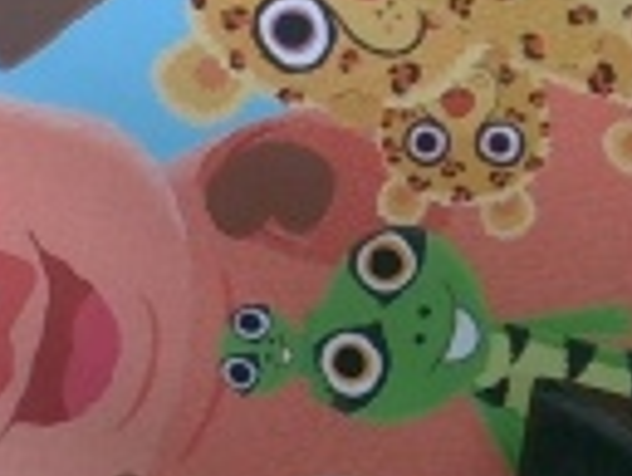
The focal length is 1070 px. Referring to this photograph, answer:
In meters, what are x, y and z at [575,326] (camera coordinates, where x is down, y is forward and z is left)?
(0.009, 0.112, -0.024)

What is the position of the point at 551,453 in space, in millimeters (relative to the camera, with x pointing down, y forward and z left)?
(18, 93, -19)

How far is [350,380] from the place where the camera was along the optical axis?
10.7 cm

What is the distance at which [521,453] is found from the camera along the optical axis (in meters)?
0.098

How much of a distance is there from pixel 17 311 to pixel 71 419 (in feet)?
0.039

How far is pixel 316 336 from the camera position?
10.7 centimetres

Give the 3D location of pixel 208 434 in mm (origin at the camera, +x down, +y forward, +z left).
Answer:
(19, 103, 10)

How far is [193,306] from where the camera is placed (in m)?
0.105

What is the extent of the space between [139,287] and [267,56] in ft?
0.088

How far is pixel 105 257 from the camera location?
0.103 meters

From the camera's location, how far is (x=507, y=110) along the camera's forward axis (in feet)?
0.383

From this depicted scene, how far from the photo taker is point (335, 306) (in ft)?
0.355

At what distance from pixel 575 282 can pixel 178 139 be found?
0.137ft

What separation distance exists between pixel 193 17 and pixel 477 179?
0.033 metres

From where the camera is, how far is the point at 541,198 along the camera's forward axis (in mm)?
116

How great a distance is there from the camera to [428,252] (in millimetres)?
112

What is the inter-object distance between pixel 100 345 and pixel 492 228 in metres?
0.041
